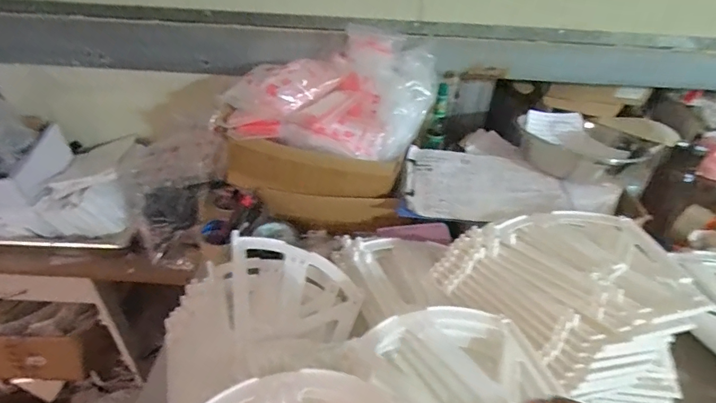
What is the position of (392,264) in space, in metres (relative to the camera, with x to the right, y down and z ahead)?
(0.060, 0.108, 0.715)

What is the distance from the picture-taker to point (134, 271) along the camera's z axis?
841mm

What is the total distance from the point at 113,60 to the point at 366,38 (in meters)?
0.56

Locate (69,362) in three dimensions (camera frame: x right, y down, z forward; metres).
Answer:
(-0.701, 0.391, 1.009)

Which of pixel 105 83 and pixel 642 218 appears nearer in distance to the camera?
pixel 642 218

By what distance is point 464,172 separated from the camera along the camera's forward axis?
2.680 ft

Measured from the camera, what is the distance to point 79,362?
3.332 feet

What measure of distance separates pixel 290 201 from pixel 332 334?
312mm

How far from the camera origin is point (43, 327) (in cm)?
96.1

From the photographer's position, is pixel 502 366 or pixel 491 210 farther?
pixel 491 210

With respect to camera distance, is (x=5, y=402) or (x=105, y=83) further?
(x=5, y=402)

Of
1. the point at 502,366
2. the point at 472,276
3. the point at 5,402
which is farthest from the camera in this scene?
the point at 5,402

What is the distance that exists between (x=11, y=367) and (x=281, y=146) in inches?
33.19

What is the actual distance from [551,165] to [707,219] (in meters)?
0.33

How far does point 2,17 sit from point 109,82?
21.4 cm

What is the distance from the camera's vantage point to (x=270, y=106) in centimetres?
73.3

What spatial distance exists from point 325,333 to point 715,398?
22.70 inches

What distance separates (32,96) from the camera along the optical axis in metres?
0.94

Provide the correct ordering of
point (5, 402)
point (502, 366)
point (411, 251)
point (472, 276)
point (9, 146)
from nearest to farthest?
point (502, 366) < point (472, 276) < point (411, 251) < point (9, 146) < point (5, 402)

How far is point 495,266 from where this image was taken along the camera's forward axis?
2.032ft

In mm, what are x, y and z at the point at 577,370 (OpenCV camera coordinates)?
(262, 202, 496)

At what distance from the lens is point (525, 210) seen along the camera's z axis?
2.377 feet

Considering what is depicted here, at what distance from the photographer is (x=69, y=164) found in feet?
3.07
